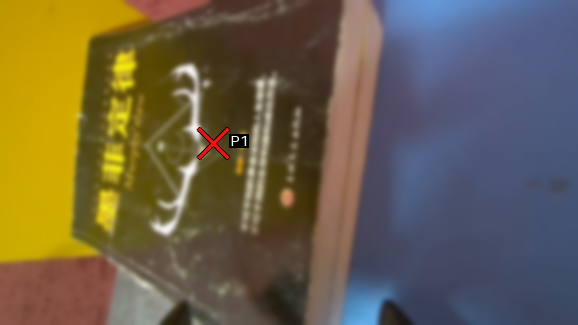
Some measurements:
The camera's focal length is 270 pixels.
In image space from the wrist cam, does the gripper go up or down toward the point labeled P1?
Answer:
Up.
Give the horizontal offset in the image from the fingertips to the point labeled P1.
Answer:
1.1 inches left.
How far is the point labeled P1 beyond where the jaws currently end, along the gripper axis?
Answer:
2.0 inches.
